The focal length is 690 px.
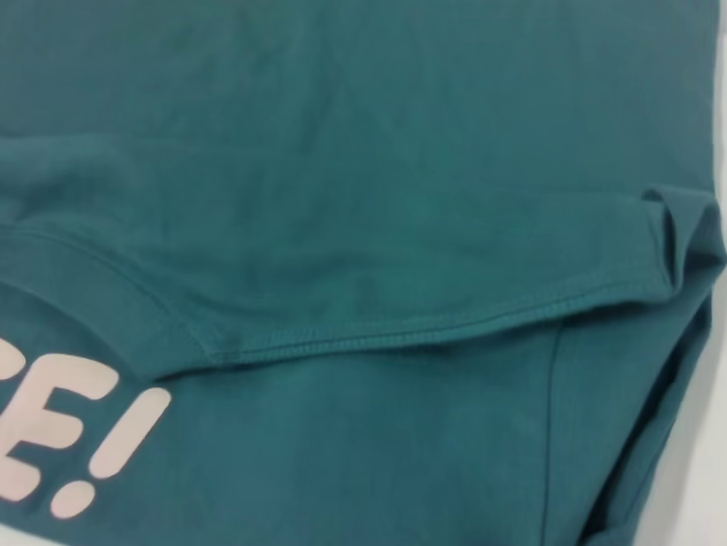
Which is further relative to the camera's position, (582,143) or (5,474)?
(582,143)

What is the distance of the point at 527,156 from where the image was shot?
11.61 inches

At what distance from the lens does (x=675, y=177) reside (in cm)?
28.3

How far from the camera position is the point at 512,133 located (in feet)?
0.992

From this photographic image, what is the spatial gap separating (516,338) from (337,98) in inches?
5.61

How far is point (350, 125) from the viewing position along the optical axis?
0.312 metres

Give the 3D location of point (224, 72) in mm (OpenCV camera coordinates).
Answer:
(-66, -96, 335)

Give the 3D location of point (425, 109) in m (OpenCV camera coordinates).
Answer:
(0.028, -0.074, 0.314)

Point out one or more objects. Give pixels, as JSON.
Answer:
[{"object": "stitched flap hem", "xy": [376, 330]}]

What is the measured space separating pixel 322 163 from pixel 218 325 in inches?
3.38

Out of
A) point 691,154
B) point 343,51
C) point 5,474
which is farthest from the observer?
point 343,51

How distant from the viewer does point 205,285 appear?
268 mm

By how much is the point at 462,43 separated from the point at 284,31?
0.088 meters

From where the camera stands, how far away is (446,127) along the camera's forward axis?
1.009 feet

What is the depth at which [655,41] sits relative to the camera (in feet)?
1.055

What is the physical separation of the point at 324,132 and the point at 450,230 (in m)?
0.079

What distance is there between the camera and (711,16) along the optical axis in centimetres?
32.5

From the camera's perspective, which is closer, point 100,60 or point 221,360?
point 221,360
